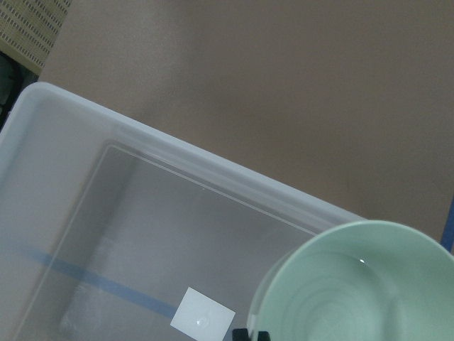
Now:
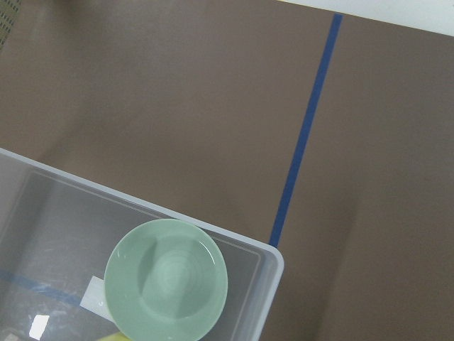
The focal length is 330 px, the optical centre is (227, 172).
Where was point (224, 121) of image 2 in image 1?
[367, 98]
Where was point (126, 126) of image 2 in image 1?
[237, 97]
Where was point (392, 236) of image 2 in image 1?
out of view
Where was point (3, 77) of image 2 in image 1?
[75, 21]
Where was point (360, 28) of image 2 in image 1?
out of view
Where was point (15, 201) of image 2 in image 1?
[88, 182]
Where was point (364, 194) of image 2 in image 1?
out of view
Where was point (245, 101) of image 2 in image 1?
[396, 75]
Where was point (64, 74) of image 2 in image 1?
[155, 24]
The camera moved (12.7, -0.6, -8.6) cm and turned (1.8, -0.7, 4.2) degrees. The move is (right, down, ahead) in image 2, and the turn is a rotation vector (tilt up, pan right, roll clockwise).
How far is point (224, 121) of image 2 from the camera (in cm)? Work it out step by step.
In image 1: (367, 98)
Lens distortion: small
Corrected for the turn = (367, 98) rotated by (-1.8, 0.7, -4.2) degrees = (365, 98)
Disparity in x = 365 - 224 = 141 px
Pixels from centre = 365 - 227 = 138 px
Depth = (focal length × move right - pixels from centre × move ahead) / disparity = (330 × 12.7 - 138 × (-8.6)) / 141 = (4191 - (-1186.8)) / 141 = 5377.8 / 141 = 38.1 cm
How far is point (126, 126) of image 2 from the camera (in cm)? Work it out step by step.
In image 1: (237, 97)
Lens distortion: small
Corrected for the turn = (237, 97) rotated by (-1.8, 0.7, -4.2) degrees = (236, 107)
Disparity in x = 236 - 126 = 110 px
Pixels from centre = 236 - 227 = 9 px
Depth = (focal length × move right - pixels from centre × move ahead) / disparity = (330 × 12.7 - 9 × (-8.6)) / 110 = (4191 - (-77.4)) / 110 = 4268.4 / 110 = 38.8 cm
